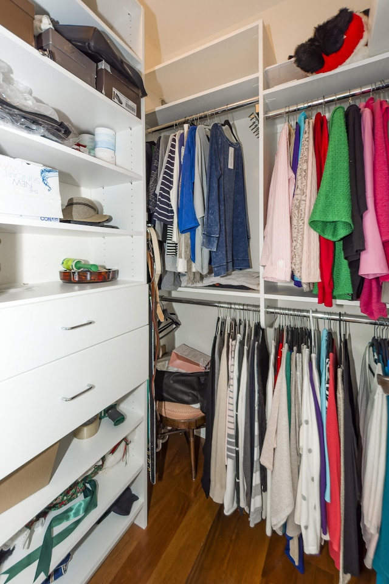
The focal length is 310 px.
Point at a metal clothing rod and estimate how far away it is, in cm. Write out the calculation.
Position in the image: (204, 114)
Opposite edges: (146, 131), (258, 98)
Size in pixels = √((258 - 146)² + (131 - 98)²) = 117 px
True size ≈ 52.1 cm
Depth = focal length × true size / size in pixels = 310 × 52.1 / 117 = 138.0 cm
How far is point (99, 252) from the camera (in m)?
1.429
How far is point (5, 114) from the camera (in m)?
0.864
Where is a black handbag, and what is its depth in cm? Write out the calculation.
Position in the image: (182, 387)
Opposite edges: (154, 383), (206, 390)
Size in pixels = √((206 - 154)² + (390 - 383)²) = 52 px
True size ≈ 26.1 cm
Depth = focal length × true size / size in pixels = 310 × 26.1 / 52 = 155.6 cm
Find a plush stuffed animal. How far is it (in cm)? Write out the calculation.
Position in the image: (334, 42)
Opposite edges: (298, 67), (368, 20)
Size in pixels = √((368 - 298)² + (67 - 20)²) = 84 px
True size ≈ 28.7 cm
Depth = focal length × true size / size in pixels = 310 × 28.7 / 84 = 105.9 cm
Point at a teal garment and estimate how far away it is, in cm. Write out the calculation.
Position in the image: (324, 410)
Opposite edges: (323, 328), (328, 502)
Size in pixels = √((328 - 323)² + (502 - 328)²) = 174 px
True size ≈ 67.4 cm
Depth = focal length × true size / size in pixels = 310 × 67.4 / 174 = 120.1 cm
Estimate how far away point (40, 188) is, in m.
0.958
